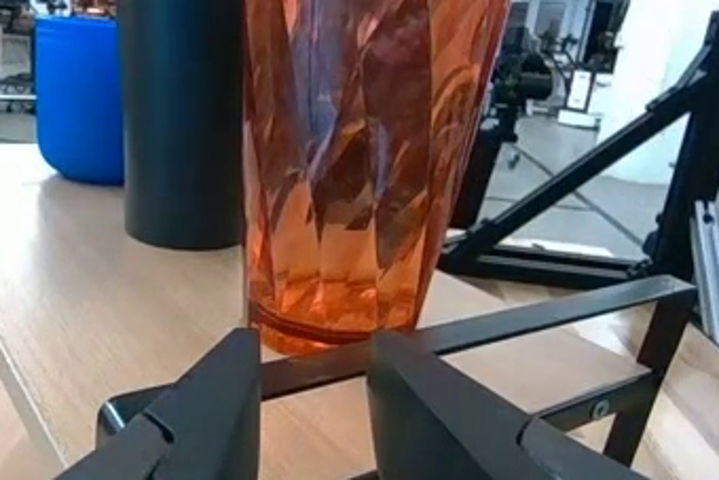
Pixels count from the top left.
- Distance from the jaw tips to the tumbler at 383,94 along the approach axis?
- 92 mm along the approach axis.
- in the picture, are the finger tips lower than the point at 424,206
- Yes.
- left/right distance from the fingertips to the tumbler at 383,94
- Maybe 22 mm right.
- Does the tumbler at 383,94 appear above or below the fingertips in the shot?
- The tumbler at 383,94 appears above the fingertips in the shot.
